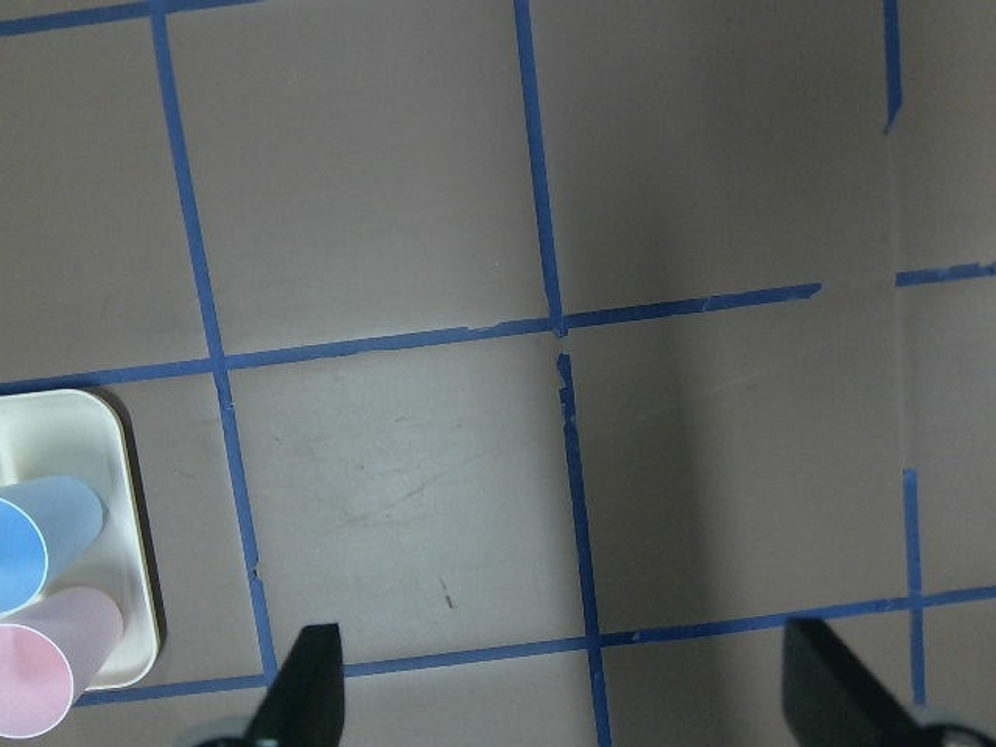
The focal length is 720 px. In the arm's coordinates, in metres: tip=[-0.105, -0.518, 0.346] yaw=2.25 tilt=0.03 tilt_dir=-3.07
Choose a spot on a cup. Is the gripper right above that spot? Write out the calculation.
Cup: pixel (59, 638)
Where the gripper would land: (516, 411)
Gap right in the picture ≈ -0.297 m
Gap up in the picture ≈ -0.133 m
Picture right, in the arm's axes = (cos(yaw), sin(yaw)) = (cos(2.25), sin(2.25)) = (-0.628, 0.778)
Picture up, in the arm's axes = (-sin(yaw), cos(yaw)) = (-0.778, -0.628)
Move = gap right × picture right + gap up × picture up = -0.297 × (-0.628, 0.778) + (-0.133) × (-0.778, -0.628) = (0.290, -0.148) m
Target = tip + move = (-0.105, -0.518) + (0.290, -0.148) = (0.185, -0.666) m
Length of the move = √(0.290² + (-0.148)²) = 0.326 m
Lined up (within 0.02 m)? 0.326 ≥ 0.02, so no
